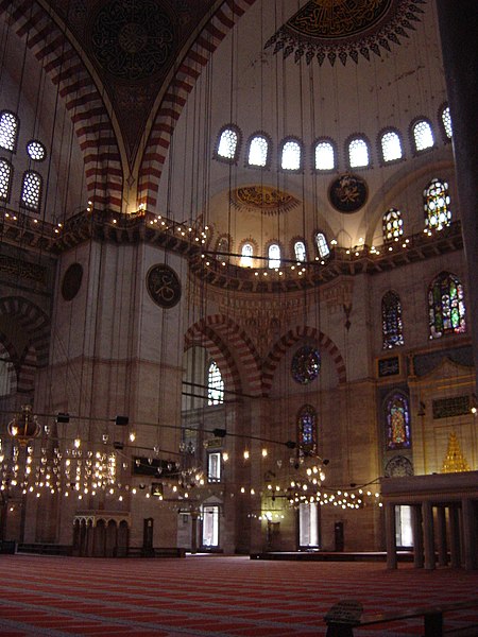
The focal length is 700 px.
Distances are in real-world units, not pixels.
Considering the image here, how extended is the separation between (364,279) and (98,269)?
8019 mm

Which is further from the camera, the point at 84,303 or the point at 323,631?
the point at 84,303

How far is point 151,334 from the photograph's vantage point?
18312mm

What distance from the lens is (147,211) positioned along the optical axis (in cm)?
1858

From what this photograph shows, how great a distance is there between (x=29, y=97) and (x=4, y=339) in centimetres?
720

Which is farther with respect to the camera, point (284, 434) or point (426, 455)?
point (284, 434)

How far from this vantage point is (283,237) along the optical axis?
928 inches

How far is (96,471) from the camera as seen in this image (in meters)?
14.9

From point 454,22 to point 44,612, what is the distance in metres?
4.91

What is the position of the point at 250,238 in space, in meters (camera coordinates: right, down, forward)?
(0.37, -2.70, 23.44)

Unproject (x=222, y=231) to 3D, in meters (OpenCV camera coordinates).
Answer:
(-0.54, -2.86, 23.05)

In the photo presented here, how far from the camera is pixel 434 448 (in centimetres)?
1877

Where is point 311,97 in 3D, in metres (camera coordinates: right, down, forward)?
(2.19, -6.68, 21.03)

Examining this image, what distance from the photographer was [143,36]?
57.7ft

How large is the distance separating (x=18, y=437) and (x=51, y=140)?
12.5 metres

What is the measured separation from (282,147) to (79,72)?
7029 millimetres

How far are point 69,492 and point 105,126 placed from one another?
947 cm

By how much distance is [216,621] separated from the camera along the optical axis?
488cm

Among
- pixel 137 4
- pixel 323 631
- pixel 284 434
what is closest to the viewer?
pixel 323 631

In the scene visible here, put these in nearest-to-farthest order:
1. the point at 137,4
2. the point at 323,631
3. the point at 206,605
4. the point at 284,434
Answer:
the point at 323,631, the point at 206,605, the point at 137,4, the point at 284,434

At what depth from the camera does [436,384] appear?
19125 mm

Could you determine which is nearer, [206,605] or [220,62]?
[206,605]

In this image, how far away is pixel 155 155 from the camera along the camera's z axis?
1866 centimetres
